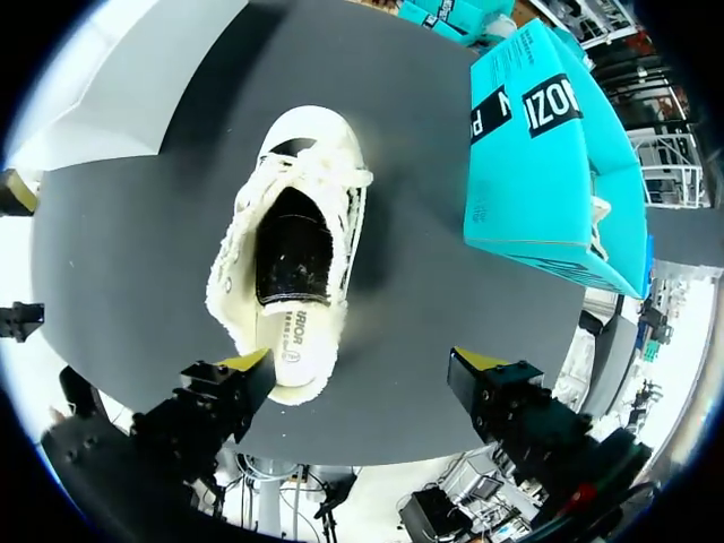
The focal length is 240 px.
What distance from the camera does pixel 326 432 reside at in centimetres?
24.5

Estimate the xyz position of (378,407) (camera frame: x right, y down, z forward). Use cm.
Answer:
(1.7, 17.0, 25.7)

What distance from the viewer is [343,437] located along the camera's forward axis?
25.2 cm

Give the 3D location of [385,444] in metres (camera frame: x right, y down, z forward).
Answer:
(0.029, 0.246, 0.269)

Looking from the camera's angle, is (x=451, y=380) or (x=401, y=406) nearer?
(x=451, y=380)

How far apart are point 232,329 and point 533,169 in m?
0.263

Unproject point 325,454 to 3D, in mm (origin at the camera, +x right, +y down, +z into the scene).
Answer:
(-54, 253, 250)

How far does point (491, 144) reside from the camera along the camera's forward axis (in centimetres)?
20.8

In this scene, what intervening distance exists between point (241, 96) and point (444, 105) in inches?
9.42

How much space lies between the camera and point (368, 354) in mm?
245

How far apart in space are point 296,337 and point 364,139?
0.204 metres

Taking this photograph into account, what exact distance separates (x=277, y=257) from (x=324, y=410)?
0.195 m

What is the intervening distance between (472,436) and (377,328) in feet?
0.992

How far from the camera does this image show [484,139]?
0.718ft

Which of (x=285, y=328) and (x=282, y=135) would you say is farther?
(x=285, y=328)

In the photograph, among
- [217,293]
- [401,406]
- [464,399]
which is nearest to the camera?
[464,399]

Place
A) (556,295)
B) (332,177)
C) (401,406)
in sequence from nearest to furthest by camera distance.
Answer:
(332,177) < (401,406) < (556,295)

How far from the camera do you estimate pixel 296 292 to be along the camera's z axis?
0.144m

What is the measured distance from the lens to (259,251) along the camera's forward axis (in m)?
0.157

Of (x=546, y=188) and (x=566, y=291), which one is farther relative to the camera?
(x=566, y=291)

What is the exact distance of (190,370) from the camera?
61mm

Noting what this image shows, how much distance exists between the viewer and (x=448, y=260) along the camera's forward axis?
255 mm

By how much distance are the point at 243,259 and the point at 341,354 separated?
149 millimetres
